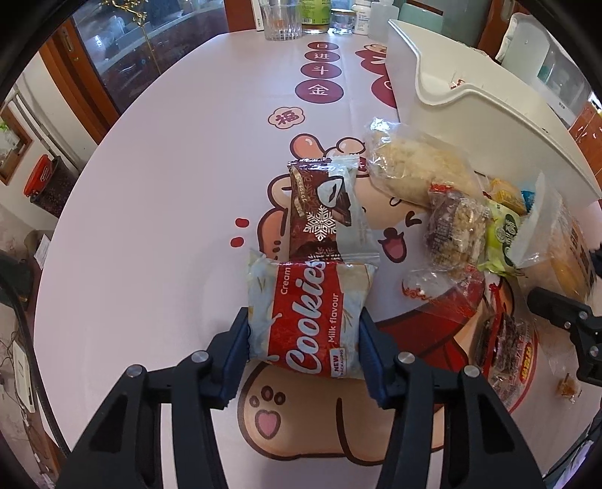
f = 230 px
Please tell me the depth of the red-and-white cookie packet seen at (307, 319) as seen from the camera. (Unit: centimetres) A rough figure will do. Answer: The depth is 10 cm.
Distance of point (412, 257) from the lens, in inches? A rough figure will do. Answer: Maybe 6 in.
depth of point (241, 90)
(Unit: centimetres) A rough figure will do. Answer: The depth is 22 cm.
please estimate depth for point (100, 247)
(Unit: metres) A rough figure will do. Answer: The camera is 0.15 m from point (100, 247).
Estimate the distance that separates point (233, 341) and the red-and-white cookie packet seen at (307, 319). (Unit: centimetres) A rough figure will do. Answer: Around 3 cm.
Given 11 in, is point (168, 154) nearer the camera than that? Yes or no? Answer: Yes.
